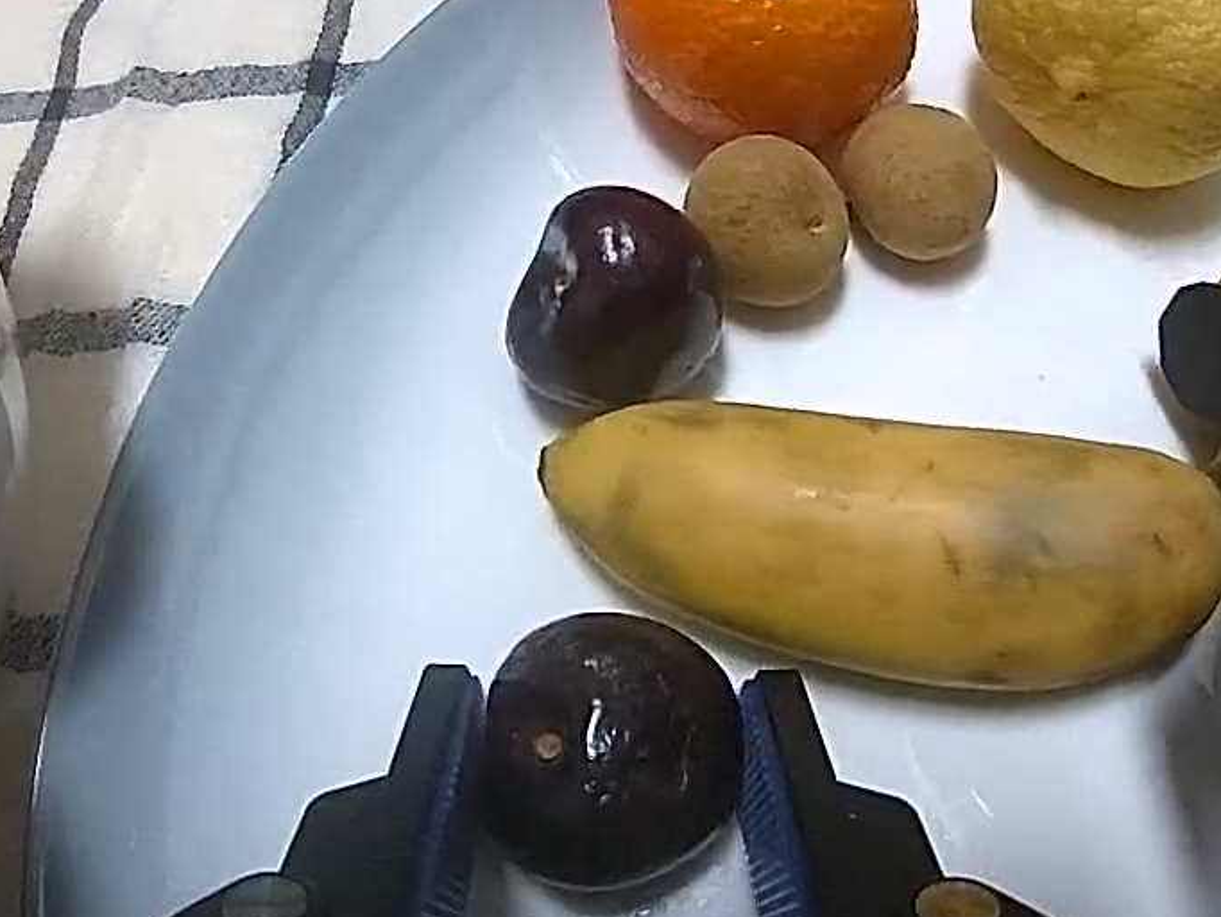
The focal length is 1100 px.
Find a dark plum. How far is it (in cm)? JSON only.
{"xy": [611, 321], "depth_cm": 13.3}
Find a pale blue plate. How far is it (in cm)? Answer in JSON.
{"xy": [301, 462], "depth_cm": 13.5}
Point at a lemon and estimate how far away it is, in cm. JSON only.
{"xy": [1139, 34], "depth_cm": 13.2}
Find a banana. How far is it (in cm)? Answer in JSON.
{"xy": [892, 545], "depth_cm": 11.4}
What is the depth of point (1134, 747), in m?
0.125
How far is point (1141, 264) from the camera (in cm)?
16.1
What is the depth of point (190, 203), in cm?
17.6
